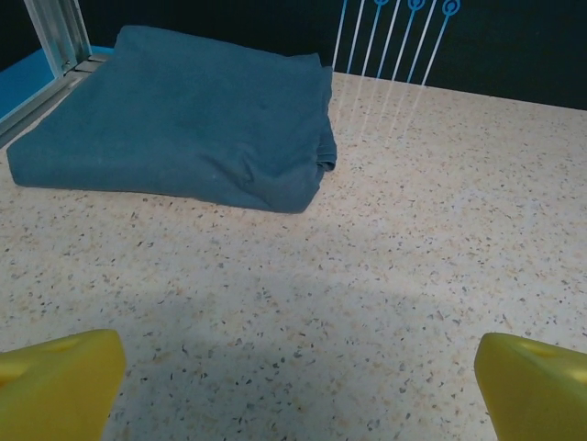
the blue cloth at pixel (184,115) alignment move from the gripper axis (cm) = left: 8.8 and up: 2.0
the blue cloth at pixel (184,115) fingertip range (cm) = 22.8
